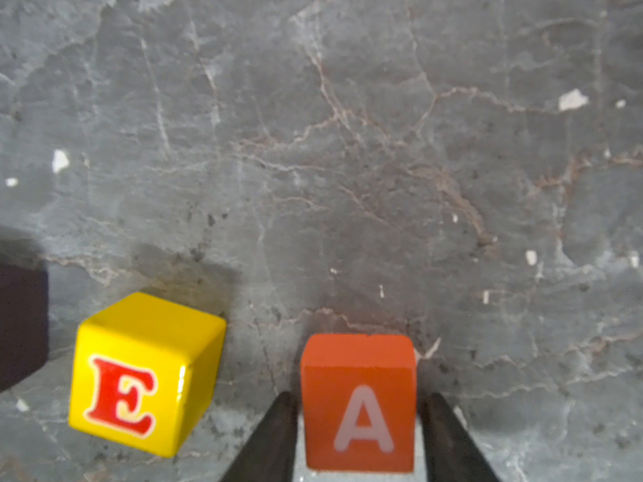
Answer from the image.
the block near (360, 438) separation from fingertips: 14mm
